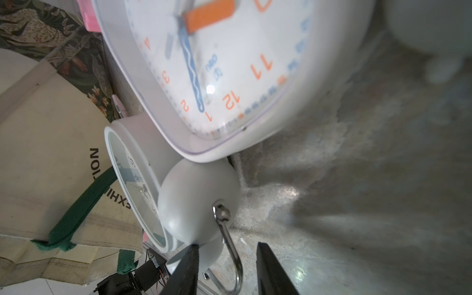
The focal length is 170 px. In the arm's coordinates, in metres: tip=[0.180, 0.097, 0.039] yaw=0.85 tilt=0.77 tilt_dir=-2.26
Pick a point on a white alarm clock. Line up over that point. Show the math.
White alarm clock: pixel (225, 66)
Going straight down, the gripper lands at: (261, 217)
Gap right in the picture ≈ -0.010 m
Gap up in the picture ≈ 0.087 m
Picture right, in the arm's axes = (cos(yaw), sin(yaw)) = (cos(0.85), sin(0.85)) = (0.660, 0.751)
Picture up, in the arm's axes = (-sin(yaw), cos(yaw)) = (-0.751, 0.660)
Move = gap right × picture right + gap up × picture up = -0.010 × (0.660, 0.751) + 0.087 × (-0.751, 0.660) = (-0.072, 0.050) m
New position = tip + move = (0.180, 0.097) + (-0.072, 0.050) = (0.108, 0.147) m
Length of the move = √((-0.072)² + 0.050²) = 0.088 m
Lined up already (within 0.02 m)? 0.088 ≥ 0.02, so no
